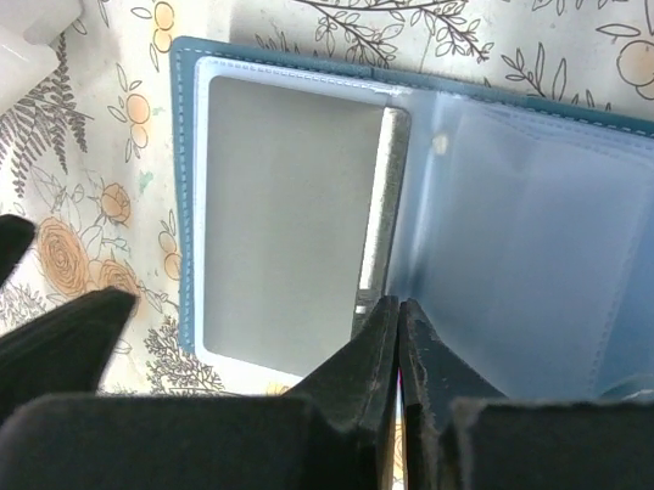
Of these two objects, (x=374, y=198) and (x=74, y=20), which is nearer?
(x=374, y=198)

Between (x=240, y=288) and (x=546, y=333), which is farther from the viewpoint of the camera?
(x=240, y=288)

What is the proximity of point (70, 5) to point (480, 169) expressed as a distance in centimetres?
16.6

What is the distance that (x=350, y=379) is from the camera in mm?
87

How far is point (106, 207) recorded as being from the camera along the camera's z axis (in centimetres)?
23.4

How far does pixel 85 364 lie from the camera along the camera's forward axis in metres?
0.176

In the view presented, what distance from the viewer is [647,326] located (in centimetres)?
10.7

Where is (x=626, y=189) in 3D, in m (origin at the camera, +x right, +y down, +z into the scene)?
(0.064, -0.012, 0.105)

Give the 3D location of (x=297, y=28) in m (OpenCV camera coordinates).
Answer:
(-0.008, -0.063, 0.155)

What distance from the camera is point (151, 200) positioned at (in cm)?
21.4

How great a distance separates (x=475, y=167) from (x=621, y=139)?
0.111 ft

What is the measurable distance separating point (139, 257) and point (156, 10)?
9.7cm

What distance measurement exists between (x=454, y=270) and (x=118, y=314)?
112mm

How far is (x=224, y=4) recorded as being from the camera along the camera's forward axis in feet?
0.553

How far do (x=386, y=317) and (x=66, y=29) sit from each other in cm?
17.9

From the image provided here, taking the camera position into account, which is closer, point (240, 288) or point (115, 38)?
point (240, 288)

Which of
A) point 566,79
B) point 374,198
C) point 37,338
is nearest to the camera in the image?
point 566,79

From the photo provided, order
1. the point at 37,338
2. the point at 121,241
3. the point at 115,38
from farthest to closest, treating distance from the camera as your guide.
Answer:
1. the point at 121,241
2. the point at 115,38
3. the point at 37,338

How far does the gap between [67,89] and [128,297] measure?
0.099m

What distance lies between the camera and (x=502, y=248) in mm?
124

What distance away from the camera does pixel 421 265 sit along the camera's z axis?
0.462 feet

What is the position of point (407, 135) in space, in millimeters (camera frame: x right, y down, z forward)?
(20, -27, 130)

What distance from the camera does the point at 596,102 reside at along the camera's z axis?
0.112 m
